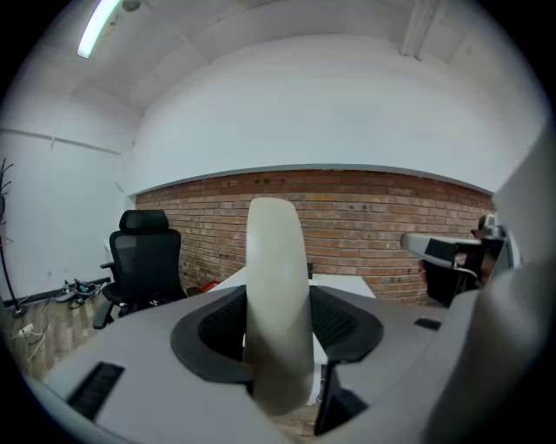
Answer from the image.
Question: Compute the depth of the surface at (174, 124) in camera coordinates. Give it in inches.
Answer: 41.3 inches.

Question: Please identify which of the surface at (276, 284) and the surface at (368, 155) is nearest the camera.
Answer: The surface at (276, 284).

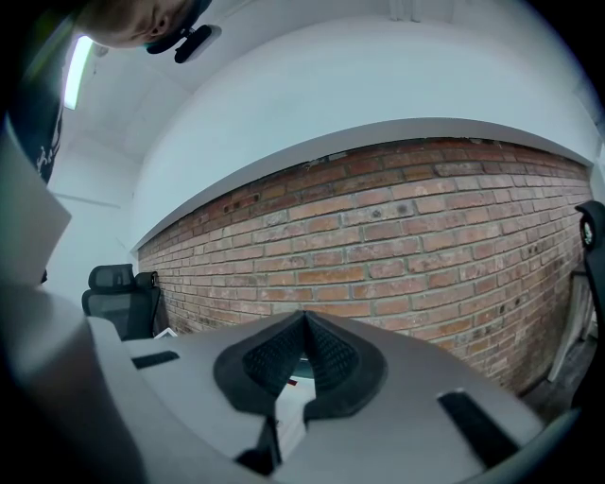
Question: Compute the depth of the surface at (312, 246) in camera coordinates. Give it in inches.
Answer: 19.3 inches.

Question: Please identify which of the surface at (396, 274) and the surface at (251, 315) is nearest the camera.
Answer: The surface at (396, 274).

